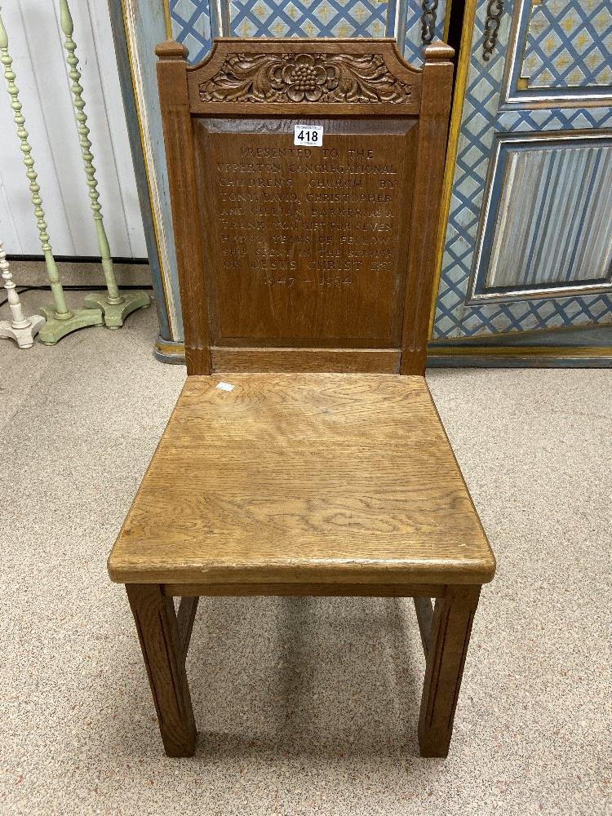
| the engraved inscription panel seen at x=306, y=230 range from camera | 118.7 centimetres |
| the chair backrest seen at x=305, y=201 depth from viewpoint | 117.2 centimetres |
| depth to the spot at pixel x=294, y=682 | 127.1 centimetres |
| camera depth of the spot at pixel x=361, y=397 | 119.9 centimetres |
